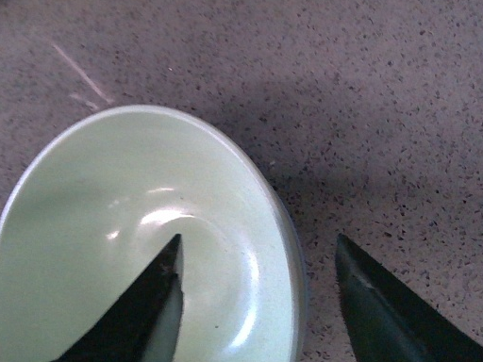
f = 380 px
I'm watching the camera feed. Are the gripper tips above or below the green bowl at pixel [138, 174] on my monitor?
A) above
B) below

B

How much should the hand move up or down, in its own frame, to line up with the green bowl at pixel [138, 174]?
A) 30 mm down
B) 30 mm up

A

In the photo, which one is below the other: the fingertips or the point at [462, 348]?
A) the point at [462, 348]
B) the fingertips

A

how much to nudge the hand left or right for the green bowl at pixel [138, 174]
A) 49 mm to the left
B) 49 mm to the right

A

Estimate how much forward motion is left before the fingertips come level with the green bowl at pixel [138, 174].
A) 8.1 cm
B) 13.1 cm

A

